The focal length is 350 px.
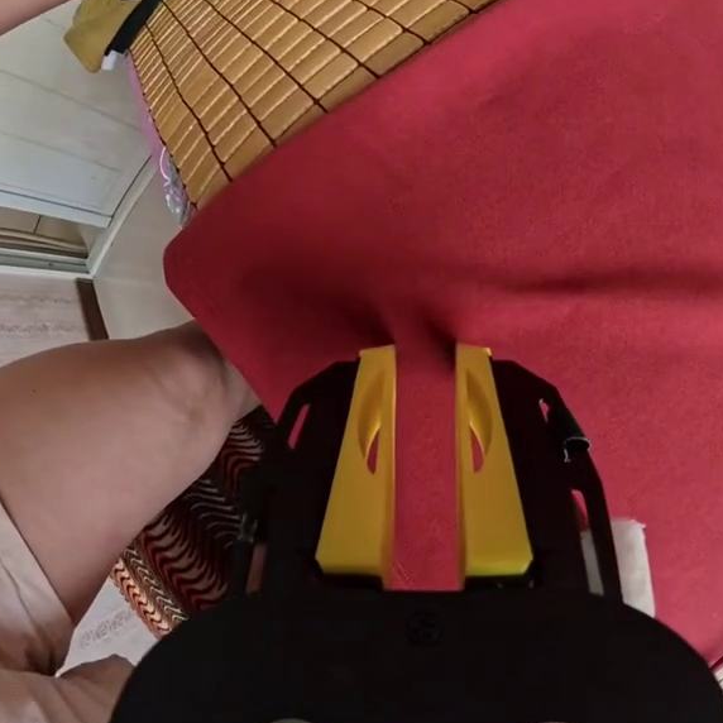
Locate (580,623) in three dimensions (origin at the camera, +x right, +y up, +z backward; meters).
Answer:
(0.032, -0.041, -0.039)

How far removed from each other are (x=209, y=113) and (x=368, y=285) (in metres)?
0.253

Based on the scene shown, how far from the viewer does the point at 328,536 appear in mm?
66

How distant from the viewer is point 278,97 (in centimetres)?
24.2

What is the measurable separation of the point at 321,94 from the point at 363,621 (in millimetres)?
301

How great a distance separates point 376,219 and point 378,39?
0.162m

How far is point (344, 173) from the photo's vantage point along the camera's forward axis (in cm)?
19.8

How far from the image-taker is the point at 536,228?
0.513ft

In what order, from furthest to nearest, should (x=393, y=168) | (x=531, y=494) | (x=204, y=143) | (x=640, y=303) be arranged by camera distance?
(x=204, y=143) → (x=393, y=168) → (x=640, y=303) → (x=531, y=494)

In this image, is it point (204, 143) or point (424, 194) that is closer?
point (424, 194)

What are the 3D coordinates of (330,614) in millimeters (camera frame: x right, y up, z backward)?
(-6, -40, -48)

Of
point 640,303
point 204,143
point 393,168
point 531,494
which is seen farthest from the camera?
point 204,143

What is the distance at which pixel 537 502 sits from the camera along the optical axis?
64 mm

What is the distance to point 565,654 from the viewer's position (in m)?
0.036

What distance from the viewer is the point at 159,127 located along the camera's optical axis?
1.005ft

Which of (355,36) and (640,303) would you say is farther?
(355,36)

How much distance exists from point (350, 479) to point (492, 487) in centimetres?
3.1

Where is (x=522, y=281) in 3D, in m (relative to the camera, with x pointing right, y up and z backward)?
(0.081, 0.041, -0.164)

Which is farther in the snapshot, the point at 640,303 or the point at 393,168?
the point at 393,168

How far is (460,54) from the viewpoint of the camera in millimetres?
159

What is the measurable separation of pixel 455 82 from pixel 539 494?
0.706ft

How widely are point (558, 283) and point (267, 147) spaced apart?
0.770 feet

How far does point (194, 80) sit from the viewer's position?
28.4 cm
